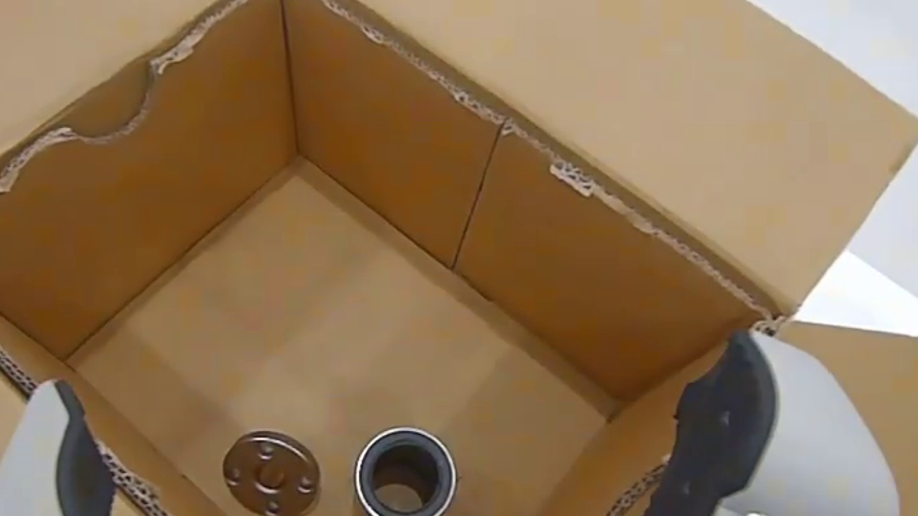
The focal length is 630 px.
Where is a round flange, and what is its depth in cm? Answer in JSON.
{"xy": [270, 474], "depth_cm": 35.4}
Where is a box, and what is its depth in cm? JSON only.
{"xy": [474, 169], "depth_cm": 33.4}
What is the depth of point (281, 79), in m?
0.381
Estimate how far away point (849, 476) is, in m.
0.079
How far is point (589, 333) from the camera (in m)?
0.375
